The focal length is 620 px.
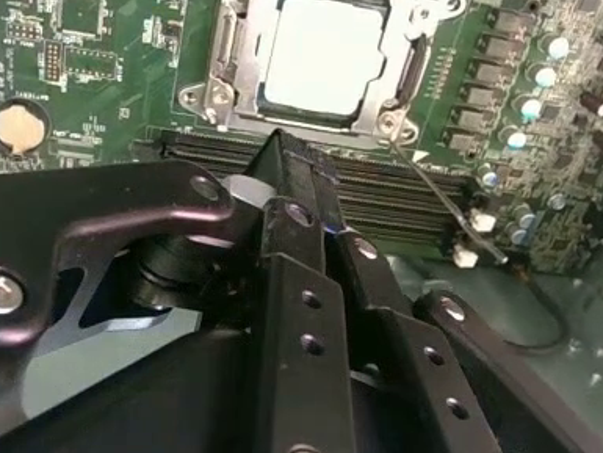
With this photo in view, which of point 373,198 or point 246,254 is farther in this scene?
point 373,198

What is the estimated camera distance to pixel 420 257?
31.0cm

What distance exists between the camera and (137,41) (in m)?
0.235

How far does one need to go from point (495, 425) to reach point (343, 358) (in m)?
0.038

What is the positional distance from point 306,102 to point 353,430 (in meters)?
0.190

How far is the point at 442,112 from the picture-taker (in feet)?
0.884

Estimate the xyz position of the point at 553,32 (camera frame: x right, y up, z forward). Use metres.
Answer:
(0.102, 0.079, 0.256)

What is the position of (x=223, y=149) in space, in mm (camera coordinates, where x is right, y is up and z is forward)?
(-34, 33, 264)

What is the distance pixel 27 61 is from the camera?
0.234 meters

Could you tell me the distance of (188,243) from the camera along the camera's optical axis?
109 mm

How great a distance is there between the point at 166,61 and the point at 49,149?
2.55 inches

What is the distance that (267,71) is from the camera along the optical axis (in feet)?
0.795

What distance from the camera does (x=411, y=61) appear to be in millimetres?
250

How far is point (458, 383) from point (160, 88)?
0.189 m

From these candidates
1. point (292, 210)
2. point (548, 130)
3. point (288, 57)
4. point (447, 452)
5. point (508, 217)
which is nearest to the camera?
point (447, 452)

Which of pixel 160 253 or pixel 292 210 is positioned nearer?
pixel 160 253

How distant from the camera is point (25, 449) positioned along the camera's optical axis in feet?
0.199

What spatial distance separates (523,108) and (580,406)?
0.397 ft

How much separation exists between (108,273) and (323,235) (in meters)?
0.046

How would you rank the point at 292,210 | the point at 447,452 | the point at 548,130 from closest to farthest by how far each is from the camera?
the point at 447,452 < the point at 292,210 < the point at 548,130

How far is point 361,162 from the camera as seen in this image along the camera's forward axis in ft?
0.909

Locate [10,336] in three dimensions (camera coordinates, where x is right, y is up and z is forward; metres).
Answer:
(-0.032, -0.012, 0.066)

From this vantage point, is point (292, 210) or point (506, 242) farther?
point (506, 242)
